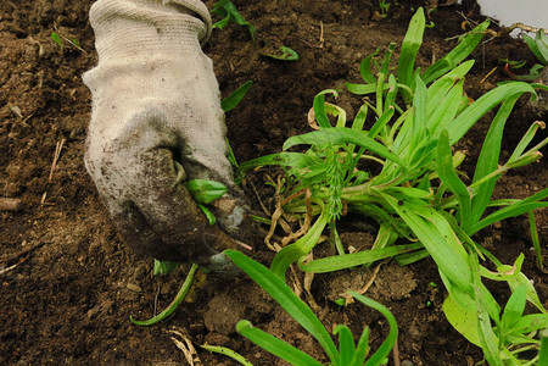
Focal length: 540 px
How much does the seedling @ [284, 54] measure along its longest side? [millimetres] Around 28 millimetres, longest side.
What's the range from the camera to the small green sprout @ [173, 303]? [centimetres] 36.1 centimetres or so.
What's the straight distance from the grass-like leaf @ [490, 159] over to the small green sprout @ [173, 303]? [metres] 0.235 metres or so.
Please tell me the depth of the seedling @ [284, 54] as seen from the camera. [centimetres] Around 46.5 centimetres.
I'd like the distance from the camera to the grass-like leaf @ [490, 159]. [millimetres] The grass-like leaf @ [490, 159] sits about 363 millimetres away.
